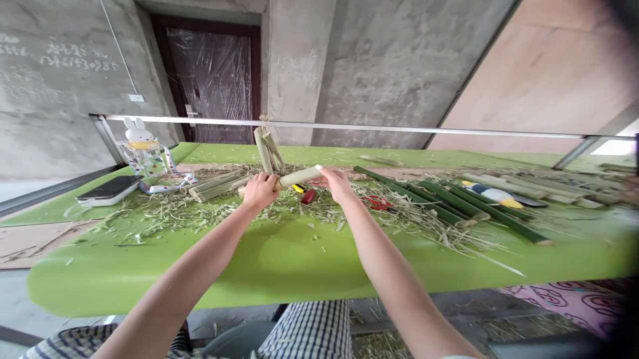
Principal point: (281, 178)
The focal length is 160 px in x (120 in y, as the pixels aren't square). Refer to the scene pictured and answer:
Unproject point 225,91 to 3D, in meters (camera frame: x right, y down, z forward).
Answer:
(-0.639, -1.319, 1.813)

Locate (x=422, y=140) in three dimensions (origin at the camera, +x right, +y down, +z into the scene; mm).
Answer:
(2503, -914, 2817)

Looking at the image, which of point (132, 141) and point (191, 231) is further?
point (132, 141)

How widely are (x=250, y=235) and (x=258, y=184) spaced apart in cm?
14.5

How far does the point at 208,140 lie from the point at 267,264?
2.33 meters

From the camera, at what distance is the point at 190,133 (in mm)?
2043

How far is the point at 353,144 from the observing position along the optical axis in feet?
8.84

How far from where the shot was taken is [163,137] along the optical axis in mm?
1888

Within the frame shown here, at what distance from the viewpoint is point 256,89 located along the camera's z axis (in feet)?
5.88

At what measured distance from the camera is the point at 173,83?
163.1cm

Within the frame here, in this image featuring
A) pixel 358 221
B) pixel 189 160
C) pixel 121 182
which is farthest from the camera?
pixel 189 160

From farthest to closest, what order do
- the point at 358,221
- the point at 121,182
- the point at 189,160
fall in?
the point at 189,160 → the point at 121,182 → the point at 358,221

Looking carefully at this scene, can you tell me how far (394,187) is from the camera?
58.2 centimetres

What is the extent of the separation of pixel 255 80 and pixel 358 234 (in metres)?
2.17

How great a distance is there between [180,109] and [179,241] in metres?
2.18

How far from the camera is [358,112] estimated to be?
2.26 m

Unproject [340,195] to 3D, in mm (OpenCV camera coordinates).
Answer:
(124, 46, 329)

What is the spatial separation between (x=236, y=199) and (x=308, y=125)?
1.837 ft

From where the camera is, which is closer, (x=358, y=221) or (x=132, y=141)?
(x=358, y=221)

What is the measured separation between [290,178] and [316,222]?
15.6 cm

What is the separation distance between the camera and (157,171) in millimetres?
617

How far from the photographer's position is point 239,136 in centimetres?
216.1
